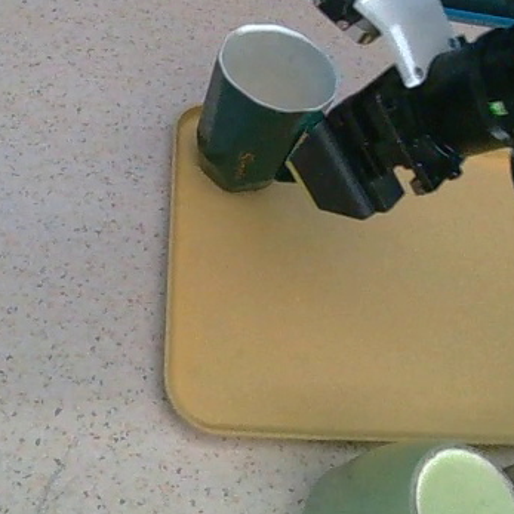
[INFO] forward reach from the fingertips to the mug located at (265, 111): 27.4 cm
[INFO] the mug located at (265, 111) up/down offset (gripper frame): down: 5.0 cm
